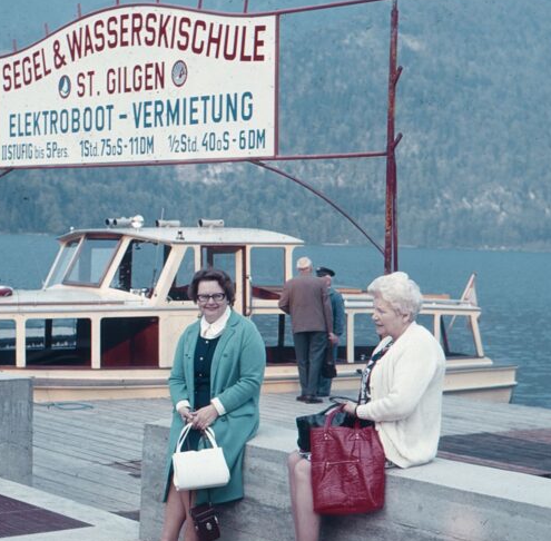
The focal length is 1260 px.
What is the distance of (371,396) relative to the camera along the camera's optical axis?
5.63m

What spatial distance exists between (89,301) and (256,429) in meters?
11.1

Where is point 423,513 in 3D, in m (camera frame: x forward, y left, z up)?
(5.41, -0.64, -1.05)

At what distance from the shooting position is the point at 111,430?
13831mm

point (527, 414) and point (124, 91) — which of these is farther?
point (527, 414)

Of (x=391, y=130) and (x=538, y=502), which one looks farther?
(x=391, y=130)

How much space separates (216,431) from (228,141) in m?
4.00

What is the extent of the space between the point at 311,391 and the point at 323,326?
1.00 metres

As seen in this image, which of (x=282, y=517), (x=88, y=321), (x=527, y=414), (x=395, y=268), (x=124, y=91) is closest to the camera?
(x=282, y=517)

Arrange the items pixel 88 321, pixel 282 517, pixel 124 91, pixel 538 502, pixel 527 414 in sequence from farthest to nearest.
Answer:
1. pixel 88 321
2. pixel 527 414
3. pixel 124 91
4. pixel 282 517
5. pixel 538 502

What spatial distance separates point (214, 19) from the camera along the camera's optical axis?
33.2ft

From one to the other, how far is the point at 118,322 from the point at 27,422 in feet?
30.2

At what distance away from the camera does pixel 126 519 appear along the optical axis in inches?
309

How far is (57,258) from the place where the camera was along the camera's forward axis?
19.7m

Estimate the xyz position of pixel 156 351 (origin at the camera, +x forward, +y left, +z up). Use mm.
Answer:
(17713, 1679, -1137)

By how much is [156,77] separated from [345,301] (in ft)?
30.4

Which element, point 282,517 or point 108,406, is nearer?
point 282,517

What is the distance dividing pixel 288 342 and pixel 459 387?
271 inches

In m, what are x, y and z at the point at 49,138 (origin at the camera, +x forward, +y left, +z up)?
(11.91, 2.13, 1.25)

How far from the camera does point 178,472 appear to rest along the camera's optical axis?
620 cm

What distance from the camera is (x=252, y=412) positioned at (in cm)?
647

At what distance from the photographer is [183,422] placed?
21.3 ft

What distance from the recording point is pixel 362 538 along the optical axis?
5.77m
